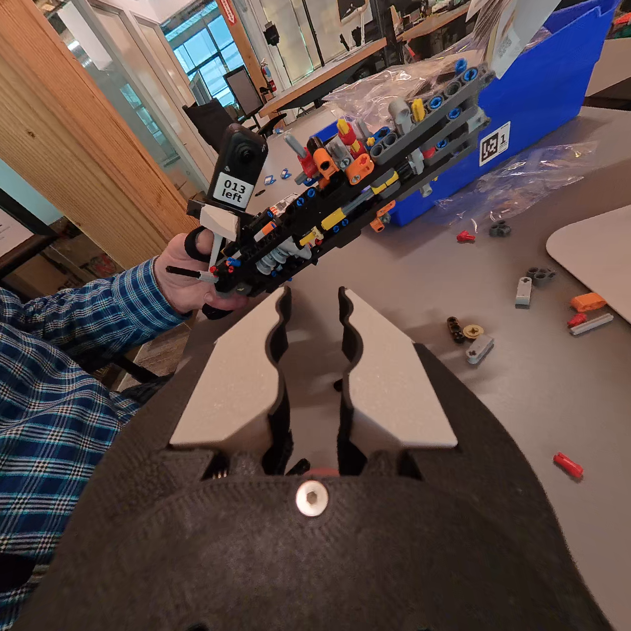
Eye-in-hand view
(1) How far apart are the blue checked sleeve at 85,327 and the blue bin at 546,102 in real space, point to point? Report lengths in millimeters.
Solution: approximately 595 mm
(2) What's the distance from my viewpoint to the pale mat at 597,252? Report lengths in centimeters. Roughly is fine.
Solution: approximately 19 cm
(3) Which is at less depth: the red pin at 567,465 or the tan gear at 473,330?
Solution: the red pin
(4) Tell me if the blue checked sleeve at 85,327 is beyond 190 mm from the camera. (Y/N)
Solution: Y
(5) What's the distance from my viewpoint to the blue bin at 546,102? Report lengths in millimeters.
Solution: approximately 298 mm
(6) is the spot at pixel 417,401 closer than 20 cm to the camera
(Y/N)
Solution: Y
